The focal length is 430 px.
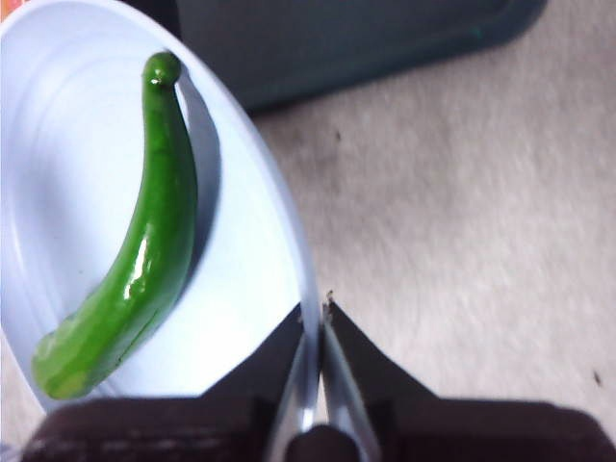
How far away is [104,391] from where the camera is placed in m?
0.202

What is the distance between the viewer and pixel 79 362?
177mm

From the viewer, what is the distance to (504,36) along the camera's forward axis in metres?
0.185

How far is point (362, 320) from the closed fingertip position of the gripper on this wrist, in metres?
0.125

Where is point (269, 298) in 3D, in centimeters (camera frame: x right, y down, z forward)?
(-1.6, 2.4, 14.8)

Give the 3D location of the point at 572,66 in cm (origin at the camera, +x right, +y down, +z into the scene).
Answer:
(10.5, -6.7, 17.9)

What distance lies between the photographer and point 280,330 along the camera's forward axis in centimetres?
10.8

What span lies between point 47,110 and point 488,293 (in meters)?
0.209

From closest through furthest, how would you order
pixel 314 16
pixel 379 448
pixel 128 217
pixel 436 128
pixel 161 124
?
pixel 379 448 → pixel 161 124 → pixel 128 217 → pixel 436 128 → pixel 314 16

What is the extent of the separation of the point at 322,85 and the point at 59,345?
17.4cm

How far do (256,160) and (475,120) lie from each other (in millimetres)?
129

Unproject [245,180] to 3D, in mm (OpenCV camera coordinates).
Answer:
(-23, -16, 141)

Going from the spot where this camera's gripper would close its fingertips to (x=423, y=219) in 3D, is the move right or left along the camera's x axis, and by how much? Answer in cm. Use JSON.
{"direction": "right", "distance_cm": 5.3}

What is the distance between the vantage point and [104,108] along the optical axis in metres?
0.167

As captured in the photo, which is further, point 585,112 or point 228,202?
point 585,112

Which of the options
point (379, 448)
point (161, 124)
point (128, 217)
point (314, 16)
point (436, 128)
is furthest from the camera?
point (314, 16)

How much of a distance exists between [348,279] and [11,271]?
0.549ft

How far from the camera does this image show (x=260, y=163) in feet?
0.363

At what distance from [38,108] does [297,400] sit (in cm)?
16.0

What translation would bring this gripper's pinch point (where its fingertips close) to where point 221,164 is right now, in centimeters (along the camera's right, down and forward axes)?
(-3.3, -5.2, 2.3)

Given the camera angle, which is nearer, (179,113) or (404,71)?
(179,113)

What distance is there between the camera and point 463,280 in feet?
0.698

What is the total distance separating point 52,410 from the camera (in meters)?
0.198

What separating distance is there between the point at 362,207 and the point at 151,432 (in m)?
0.190

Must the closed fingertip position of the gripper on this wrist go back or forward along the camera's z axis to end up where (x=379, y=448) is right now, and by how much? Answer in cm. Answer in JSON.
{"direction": "back", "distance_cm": 5.6}

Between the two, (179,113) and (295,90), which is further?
(295,90)

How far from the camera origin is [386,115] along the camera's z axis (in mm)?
220
